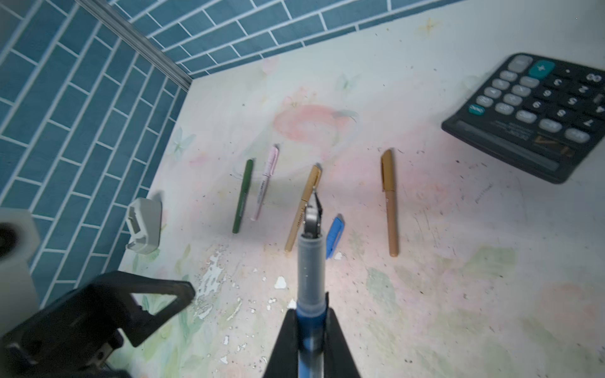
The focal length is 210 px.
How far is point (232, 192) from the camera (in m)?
0.437
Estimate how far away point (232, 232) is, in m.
0.405
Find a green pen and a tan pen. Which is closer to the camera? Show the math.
Green pen: pixel (250, 162), depth ≈ 43.1 cm
Tan pen: pixel (316, 171), depth ≈ 35.2 cm
Comparison: 35.2 < 43.1
Closer to the camera: tan pen
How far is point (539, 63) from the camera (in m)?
0.248
